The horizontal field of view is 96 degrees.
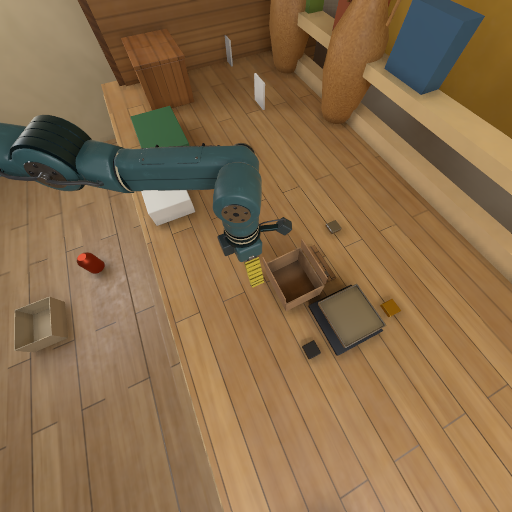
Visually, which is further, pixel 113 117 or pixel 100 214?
pixel 100 214

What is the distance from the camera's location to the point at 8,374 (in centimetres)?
148.7

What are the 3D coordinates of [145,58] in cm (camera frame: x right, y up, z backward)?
(-57.5, 102.8, -118.8)

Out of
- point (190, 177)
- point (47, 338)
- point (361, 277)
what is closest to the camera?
point (190, 177)

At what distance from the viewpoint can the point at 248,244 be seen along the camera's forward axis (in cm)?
41.4

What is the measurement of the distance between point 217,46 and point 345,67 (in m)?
1.009

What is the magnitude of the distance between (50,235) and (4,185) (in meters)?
0.898

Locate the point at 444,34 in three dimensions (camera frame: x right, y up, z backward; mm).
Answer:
(626, 735, -758)

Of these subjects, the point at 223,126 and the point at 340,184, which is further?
the point at 223,126

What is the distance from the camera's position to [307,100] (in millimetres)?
1409

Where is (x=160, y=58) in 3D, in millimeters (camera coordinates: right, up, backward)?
(-496, 1026, -1186)

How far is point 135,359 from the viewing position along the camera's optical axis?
151.8 centimetres

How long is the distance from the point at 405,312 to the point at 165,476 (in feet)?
4.941

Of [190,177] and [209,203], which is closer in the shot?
[190,177]

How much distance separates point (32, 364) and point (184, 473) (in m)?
1.214

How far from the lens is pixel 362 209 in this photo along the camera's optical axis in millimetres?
1032

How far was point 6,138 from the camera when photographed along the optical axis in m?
0.337

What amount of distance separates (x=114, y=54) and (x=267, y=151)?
1.119 metres

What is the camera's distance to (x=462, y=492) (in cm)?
61.0

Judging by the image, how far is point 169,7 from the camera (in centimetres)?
129.8

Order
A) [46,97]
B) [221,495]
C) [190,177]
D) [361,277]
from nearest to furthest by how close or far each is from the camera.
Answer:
[190,177] < [221,495] < [361,277] < [46,97]

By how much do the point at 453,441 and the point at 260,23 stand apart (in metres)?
2.338

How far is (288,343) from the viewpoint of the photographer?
2.566 ft
